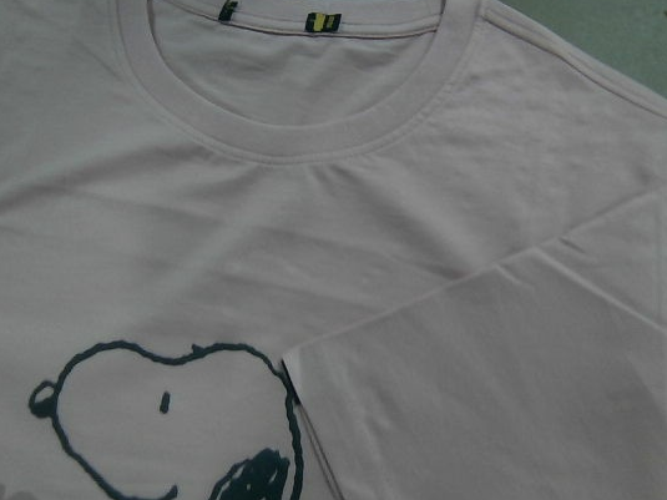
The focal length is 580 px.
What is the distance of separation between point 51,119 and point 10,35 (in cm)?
6.0

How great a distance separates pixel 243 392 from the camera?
24.4 cm

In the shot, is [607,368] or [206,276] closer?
[607,368]

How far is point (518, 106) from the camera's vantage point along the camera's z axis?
0.877ft

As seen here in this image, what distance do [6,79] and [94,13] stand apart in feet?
0.19

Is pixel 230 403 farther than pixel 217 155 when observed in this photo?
No

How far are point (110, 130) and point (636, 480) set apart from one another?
27.6 centimetres

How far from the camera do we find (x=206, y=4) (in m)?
0.30

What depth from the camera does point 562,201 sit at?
253mm

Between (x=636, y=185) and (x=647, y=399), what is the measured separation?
0.09m

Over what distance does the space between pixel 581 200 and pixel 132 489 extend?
0.23 meters

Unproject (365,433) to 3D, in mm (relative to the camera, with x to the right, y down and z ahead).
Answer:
(13, 74, 234)

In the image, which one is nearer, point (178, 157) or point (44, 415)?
point (44, 415)

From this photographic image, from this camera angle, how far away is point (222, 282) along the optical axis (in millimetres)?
258

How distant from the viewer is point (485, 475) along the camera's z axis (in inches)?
8.90

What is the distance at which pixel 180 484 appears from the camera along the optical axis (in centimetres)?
23.6

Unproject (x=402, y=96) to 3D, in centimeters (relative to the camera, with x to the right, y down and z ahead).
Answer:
(3.3, -7.4, 27.4)

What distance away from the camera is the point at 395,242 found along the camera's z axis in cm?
25.6

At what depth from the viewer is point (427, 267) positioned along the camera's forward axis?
0.25 metres

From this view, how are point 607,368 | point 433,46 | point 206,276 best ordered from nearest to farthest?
point 607,368
point 206,276
point 433,46

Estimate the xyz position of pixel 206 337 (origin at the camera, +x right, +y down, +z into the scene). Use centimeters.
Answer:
(-5.5, 3.8, 25.1)

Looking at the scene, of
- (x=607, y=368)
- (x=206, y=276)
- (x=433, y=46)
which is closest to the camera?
(x=607, y=368)

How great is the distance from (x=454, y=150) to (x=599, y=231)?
0.07 metres
